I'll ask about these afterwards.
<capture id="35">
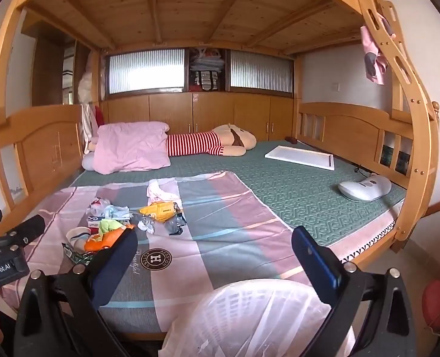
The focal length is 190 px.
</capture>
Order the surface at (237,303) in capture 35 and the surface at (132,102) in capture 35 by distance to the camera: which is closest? The surface at (237,303) in capture 35.
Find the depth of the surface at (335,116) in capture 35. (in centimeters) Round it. 125 centimetres.
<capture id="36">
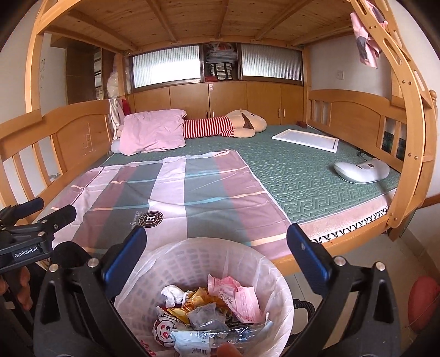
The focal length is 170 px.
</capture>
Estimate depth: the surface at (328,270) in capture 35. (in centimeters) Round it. 7 centimetres.
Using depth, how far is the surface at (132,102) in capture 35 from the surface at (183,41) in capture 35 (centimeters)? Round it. 70 centimetres.
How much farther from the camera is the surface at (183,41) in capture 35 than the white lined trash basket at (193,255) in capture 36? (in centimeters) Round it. 92 centimetres.
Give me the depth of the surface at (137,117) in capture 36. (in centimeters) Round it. 120 centimetres.
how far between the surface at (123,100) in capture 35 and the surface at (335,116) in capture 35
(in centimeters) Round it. 181 centimetres.
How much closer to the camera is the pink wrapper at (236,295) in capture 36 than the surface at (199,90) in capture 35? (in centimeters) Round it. 134 centimetres.
